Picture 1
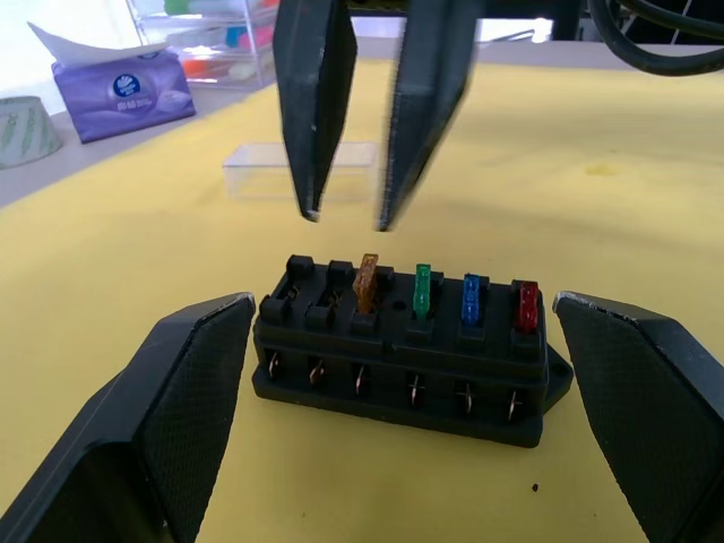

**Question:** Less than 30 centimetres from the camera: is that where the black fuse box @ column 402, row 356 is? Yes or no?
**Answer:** Yes.

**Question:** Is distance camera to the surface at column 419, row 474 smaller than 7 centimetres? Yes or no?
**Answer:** No.

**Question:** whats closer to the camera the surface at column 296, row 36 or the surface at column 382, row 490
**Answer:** The surface at column 296, row 36.

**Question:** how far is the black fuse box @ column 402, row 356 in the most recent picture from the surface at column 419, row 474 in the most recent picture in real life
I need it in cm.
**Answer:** 3.4 centimetres.

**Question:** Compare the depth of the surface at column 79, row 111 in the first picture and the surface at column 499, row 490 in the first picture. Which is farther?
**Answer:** The surface at column 79, row 111 in the first picture.

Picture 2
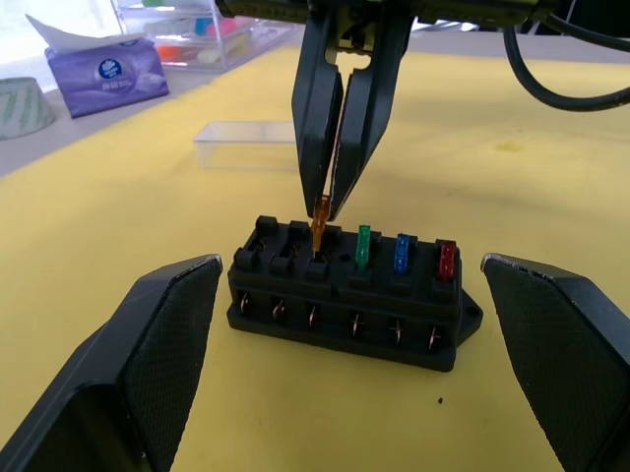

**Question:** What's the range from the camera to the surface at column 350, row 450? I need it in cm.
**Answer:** 12.5 centimetres.

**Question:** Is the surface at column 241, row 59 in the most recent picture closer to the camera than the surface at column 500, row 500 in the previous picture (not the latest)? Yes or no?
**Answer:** No.

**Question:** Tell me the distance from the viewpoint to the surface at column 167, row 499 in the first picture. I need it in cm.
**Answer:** 6.1 centimetres.

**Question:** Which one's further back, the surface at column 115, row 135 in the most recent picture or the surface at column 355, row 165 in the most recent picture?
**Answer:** The surface at column 115, row 135 in the most recent picture.

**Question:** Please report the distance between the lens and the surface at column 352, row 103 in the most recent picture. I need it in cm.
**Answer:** 13.6 centimetres.

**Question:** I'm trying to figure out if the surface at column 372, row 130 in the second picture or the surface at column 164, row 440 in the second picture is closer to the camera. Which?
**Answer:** The surface at column 164, row 440 in the second picture.

